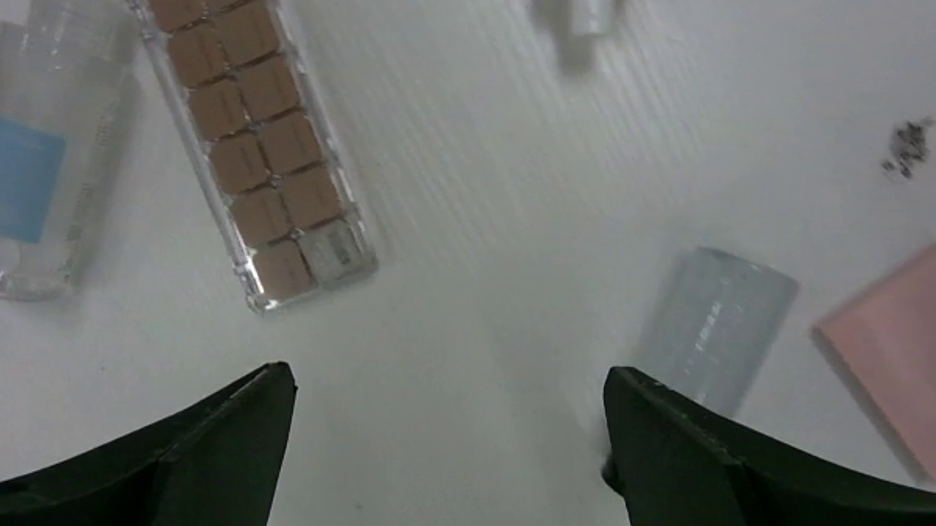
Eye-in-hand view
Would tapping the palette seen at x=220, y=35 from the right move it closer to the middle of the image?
no
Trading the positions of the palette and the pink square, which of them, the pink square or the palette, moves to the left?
the pink square
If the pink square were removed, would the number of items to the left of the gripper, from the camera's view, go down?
no
